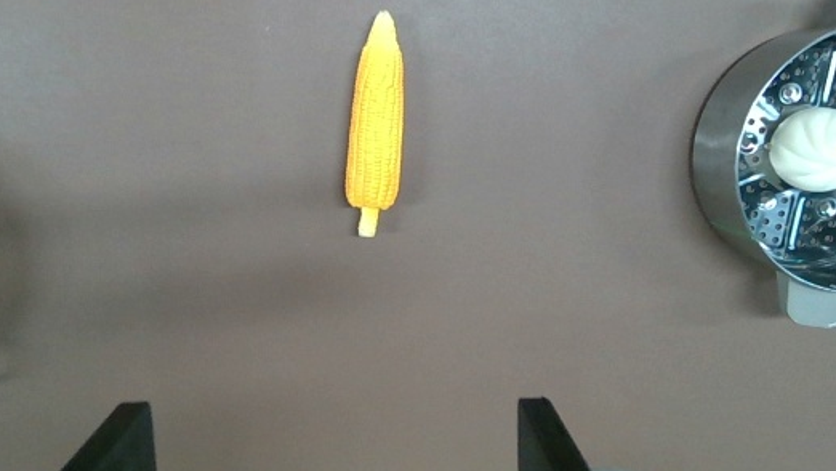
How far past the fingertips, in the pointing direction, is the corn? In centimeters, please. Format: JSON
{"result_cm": 40.3}
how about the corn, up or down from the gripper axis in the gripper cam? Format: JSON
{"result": "up"}
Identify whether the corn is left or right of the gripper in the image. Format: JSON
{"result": "right"}
